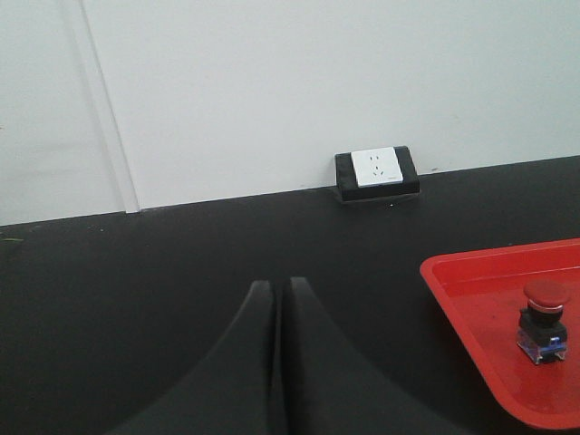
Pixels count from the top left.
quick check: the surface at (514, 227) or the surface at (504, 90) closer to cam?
The surface at (514, 227) is in front.

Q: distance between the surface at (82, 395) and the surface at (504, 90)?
Looks like 856 millimeters.

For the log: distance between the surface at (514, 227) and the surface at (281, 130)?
445 millimeters or so.

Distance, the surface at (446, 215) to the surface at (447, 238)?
About 83 millimeters apart.

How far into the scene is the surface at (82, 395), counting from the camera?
I'd say 479 millimeters.

